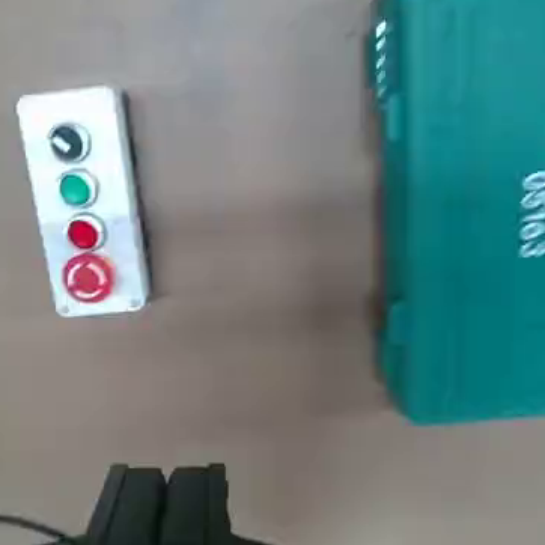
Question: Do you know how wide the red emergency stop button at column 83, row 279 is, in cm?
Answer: 4.0 cm

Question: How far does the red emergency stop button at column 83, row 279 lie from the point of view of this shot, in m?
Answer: 0.441 m

